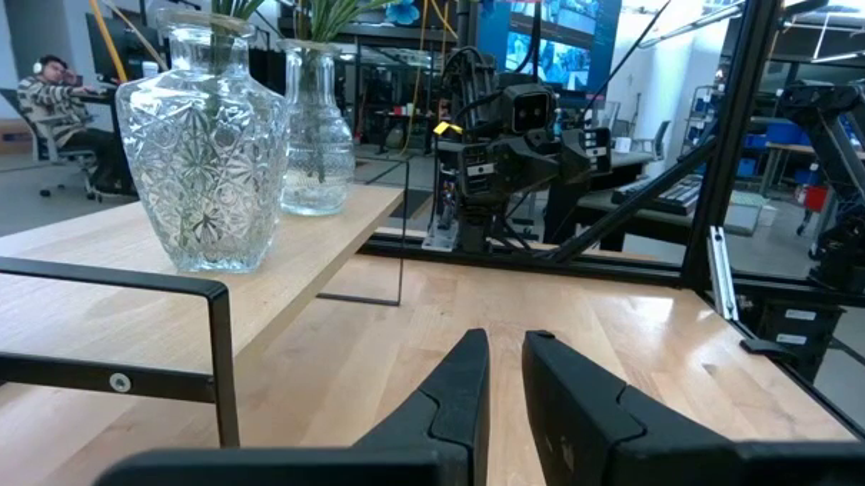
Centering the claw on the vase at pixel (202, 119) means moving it 5.1 in left and 1.8 in up.
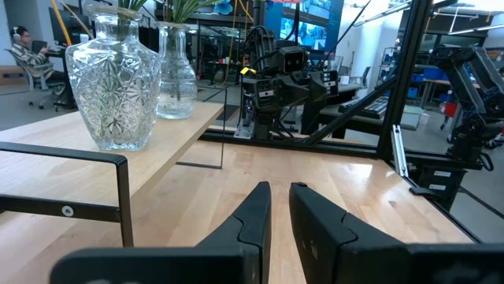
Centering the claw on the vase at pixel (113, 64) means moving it 5.1 in left and 1.8 in up.
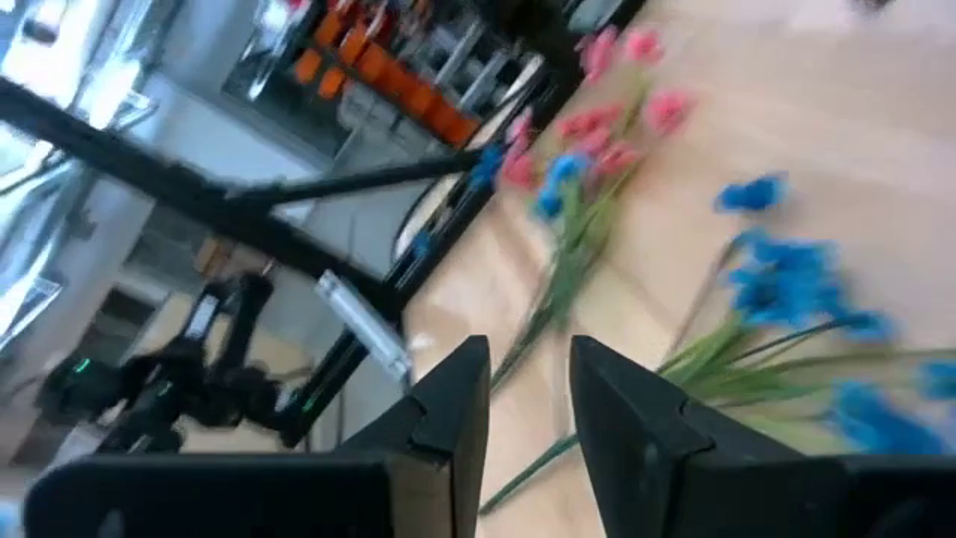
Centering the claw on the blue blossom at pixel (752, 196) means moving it 5.2 in right and 0.2 in up.
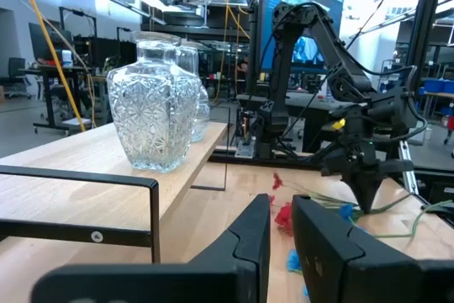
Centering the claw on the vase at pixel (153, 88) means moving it 4.0 in left and 1.1 in up.
